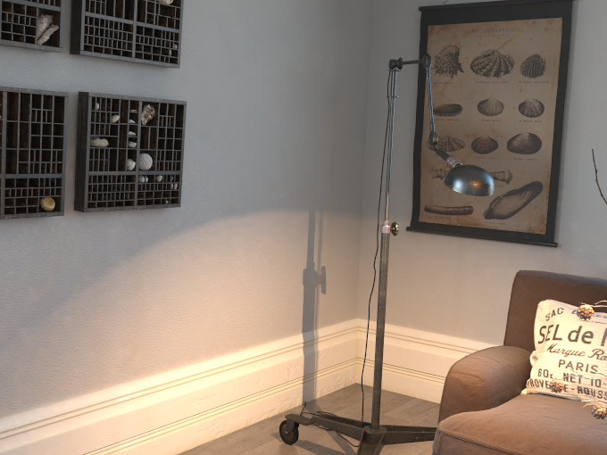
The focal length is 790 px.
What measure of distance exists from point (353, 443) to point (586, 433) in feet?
4.07

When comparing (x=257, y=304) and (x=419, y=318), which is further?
(x=419, y=318)

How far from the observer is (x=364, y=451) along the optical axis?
298 centimetres

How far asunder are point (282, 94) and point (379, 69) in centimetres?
77

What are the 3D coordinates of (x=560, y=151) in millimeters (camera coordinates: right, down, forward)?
(1174, -349, 3625)

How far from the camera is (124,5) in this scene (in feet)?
9.20

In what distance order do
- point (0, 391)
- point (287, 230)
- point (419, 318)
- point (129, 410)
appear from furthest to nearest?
point (419, 318)
point (287, 230)
point (129, 410)
point (0, 391)

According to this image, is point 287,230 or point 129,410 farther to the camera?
point 287,230

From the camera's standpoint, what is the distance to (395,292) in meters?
4.23

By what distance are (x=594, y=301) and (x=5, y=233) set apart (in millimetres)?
2136

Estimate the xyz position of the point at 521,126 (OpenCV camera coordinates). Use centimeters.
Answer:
(102, -47, 372)

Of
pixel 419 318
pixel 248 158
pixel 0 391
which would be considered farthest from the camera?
pixel 419 318

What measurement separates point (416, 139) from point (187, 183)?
136 cm

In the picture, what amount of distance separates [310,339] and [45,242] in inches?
65.4

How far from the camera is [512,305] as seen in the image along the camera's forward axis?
3206 mm

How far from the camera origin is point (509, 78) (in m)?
3.74

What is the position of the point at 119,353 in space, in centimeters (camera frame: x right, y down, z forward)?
(-71, 48, 302)

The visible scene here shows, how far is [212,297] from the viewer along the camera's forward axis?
341cm

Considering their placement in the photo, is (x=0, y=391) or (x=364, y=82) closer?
(x=0, y=391)

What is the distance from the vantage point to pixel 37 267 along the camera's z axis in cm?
269

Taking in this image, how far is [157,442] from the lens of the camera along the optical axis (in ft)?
10.4

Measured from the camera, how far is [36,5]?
2.53 meters

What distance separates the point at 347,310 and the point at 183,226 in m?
1.37
